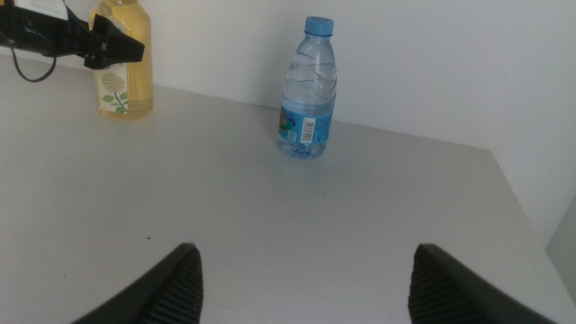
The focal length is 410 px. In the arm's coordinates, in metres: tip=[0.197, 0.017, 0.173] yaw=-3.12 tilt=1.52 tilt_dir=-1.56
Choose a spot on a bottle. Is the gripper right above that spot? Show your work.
Bottle: pixel (309, 95)
Where the gripper would land: below the image
Error right in the image ≈ 0.022 m
Error up in the image ≈ 0.379 m
Image right, in the arm's axes = (cos(yaw), sin(yaw)) = (cos(-3.12), sin(-3.12)) = (-1.000, -0.022)
Image up, in the arm's axes = (-sin(yaw), cos(yaw)) = (0.022, -1.000)
Move = error right * image right + error up * image up = 0.022 * (-1.000, -0.022) + 0.379 * (0.022, -1.000) = (-0.014, -0.379) m
Goal = tip + move = (0.197, 0.017) + (-0.014, -0.379) = (0.183, -0.362) m
Length of the move = sqrt((-0.014)^2 + (-0.379)^2) = 0.379 m
Lined up (within 0.02 m)? 0.379 >= 0.02, so no
